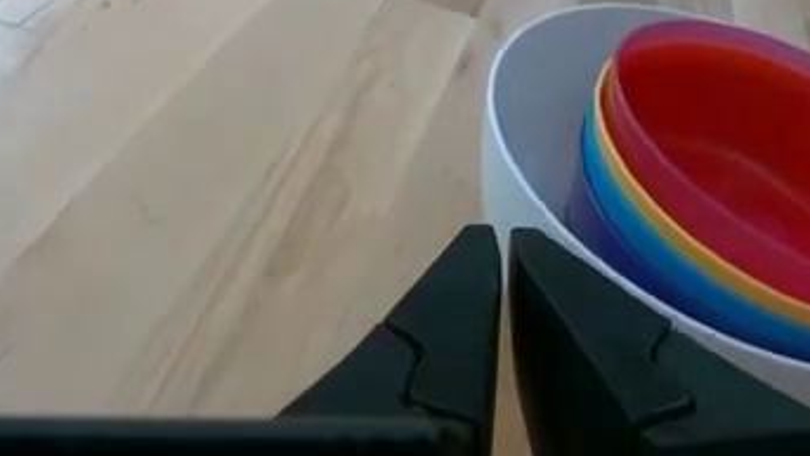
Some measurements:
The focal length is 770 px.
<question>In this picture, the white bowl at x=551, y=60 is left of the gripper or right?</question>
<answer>Right, no doubt.</answer>
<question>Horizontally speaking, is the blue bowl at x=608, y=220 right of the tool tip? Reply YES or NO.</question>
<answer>YES.</answer>
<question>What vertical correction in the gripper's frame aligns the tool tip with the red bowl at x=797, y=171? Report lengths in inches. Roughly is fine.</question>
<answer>The TCP, moving up or down in the end effector's frame to center on the red bowl at x=797, y=171, needs to go 2 in down.</answer>
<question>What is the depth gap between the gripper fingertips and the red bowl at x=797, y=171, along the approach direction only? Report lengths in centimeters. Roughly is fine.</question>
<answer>About 15 cm.</answer>
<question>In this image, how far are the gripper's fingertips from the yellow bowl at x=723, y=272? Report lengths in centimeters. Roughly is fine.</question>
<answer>I estimate 10 cm.</answer>
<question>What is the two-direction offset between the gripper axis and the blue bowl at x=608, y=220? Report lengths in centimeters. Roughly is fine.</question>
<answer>Go 3 cm to the right and 3 cm down.</answer>
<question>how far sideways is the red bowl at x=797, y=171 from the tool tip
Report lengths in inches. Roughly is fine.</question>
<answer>That's 5 in to the right.</answer>
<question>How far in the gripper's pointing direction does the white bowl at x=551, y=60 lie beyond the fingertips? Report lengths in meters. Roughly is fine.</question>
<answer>Looks like 0.16 m.</answer>
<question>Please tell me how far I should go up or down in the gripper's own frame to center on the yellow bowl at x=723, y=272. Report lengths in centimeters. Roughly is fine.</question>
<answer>Move the gripper 4 cm down.</answer>
